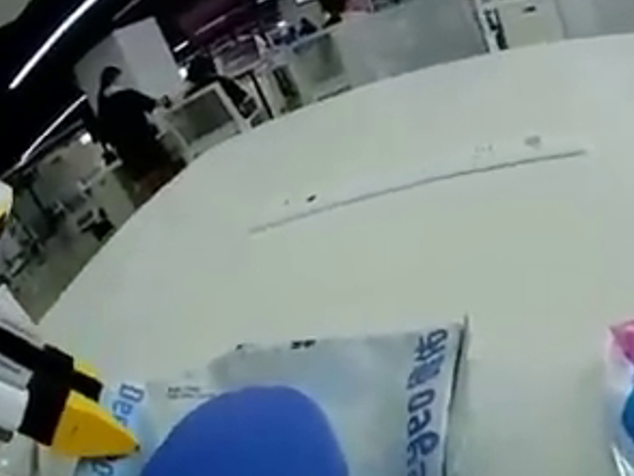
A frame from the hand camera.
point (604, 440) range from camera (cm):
11
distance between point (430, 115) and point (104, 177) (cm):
409
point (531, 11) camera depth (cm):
235
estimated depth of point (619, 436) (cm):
9
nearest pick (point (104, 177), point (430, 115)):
point (430, 115)
